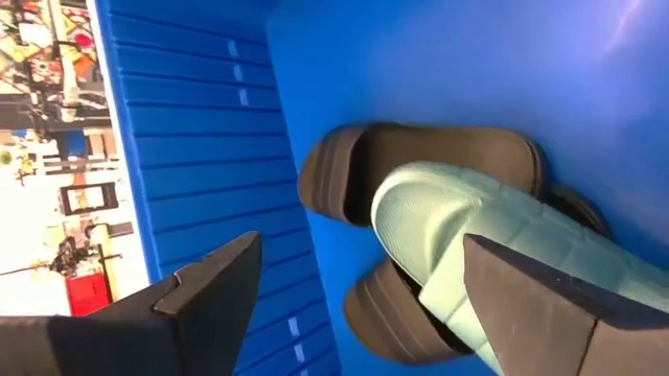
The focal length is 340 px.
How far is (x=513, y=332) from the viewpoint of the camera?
81 millimetres

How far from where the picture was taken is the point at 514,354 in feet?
0.264

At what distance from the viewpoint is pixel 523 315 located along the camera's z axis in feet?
0.253

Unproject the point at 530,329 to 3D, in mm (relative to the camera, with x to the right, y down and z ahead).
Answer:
(43, 31, 75)

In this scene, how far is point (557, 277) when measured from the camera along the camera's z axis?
0.075 metres

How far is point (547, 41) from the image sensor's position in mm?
219

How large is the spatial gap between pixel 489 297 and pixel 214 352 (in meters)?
0.069

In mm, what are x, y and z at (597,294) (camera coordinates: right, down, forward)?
(52, 21, 67)

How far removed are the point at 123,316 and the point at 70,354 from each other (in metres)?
0.022

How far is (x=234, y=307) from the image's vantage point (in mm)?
83

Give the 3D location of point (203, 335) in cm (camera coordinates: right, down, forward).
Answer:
(-2.7, 2.9, 6.7)

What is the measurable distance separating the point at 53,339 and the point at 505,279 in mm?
86

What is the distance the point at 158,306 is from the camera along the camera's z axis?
0.060 meters

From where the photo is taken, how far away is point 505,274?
0.083 metres

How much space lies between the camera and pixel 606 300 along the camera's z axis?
0.065 meters
